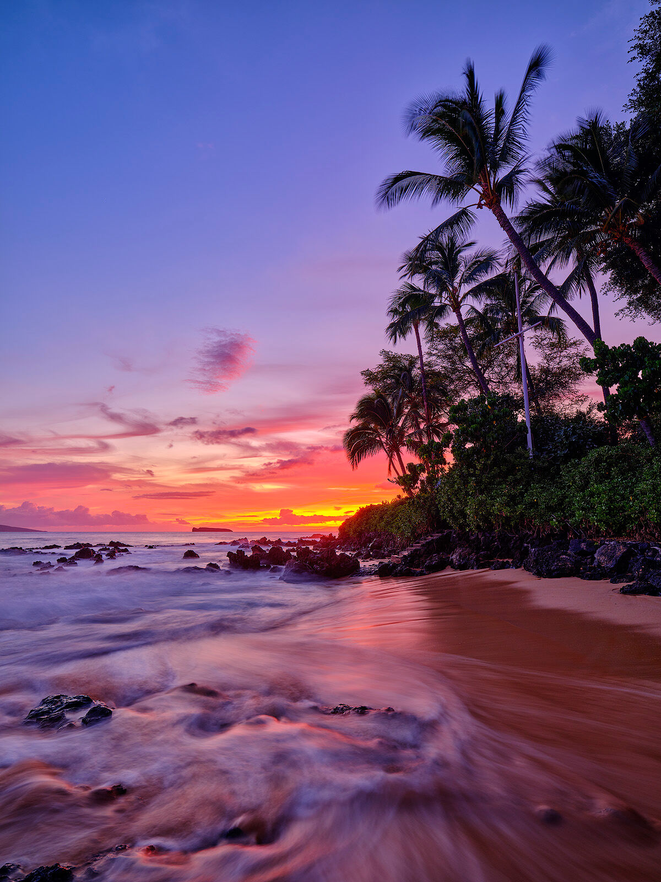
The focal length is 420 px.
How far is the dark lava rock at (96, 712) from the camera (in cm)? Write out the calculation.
Opposite edges: (81, 722), (111, 709)
Real size ≈ 27.9 cm
Apparent size = √((111 - 81)² + (722 - 709)²) = 33 px
Distance = focal length × real size / apparent size = 420 × 27.9 / 33 = 355.1 cm
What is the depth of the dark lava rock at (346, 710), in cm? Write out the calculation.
Opposite edges: (321, 709), (372, 709)
Real size ≈ 41.4 cm
Apparent size = 372 - 321 = 51 px
Distance = focal length × real size / apparent size = 420 × 41.4 / 51 = 340.9 cm
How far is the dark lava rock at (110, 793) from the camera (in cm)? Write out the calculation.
Opposite edges: (89, 797), (127, 790)
Real size ≈ 22.0 cm
Apparent size = √((127 - 89)² + (797 - 790)²) = 39 px
Distance = focal length × real size / apparent size = 420 × 22.0 / 39 = 236.9 cm
